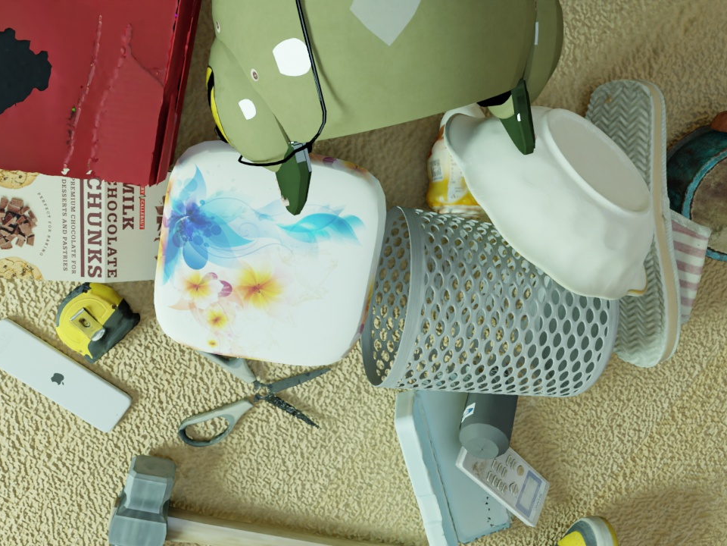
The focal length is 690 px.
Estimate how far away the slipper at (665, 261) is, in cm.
63.7
